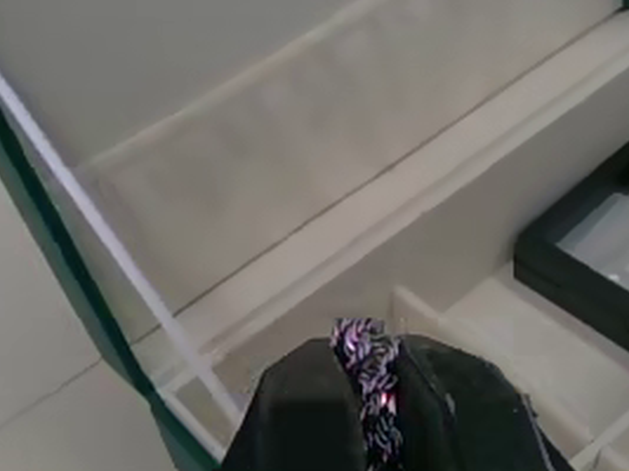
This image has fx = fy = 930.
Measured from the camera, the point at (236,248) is 0.28 m away.
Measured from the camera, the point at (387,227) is 0.30 m away.
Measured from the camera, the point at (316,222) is 0.30 m away.
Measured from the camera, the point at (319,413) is 0.08 m away.
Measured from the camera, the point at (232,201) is 0.27 m away.
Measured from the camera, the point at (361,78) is 0.29 m away.
